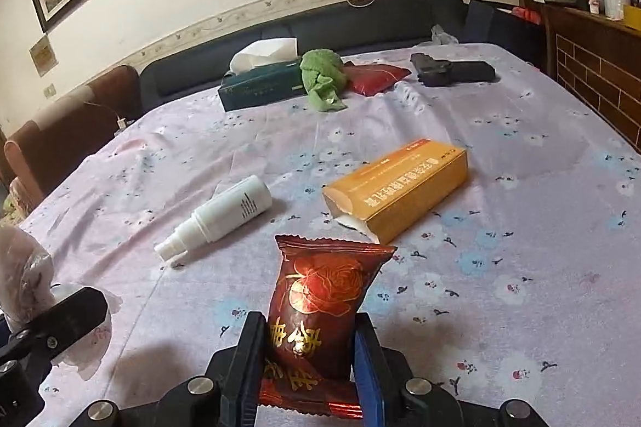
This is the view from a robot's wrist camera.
To list the red foil snack packet at x=324, y=280 ahead of the bottle at x=227, y=210 when naming things across the image from one edge to the other, which edge, right or left, do you begin at? right
Would moving the red foil snack packet at x=324, y=280 rightward in the camera view bring it horizontally closer to the bottle at x=227, y=210? no
Scanning upward from the bottom edge of the image, which of the bottle at x=227, y=210 or the red foil snack packet at x=324, y=280 do you hit last? the bottle
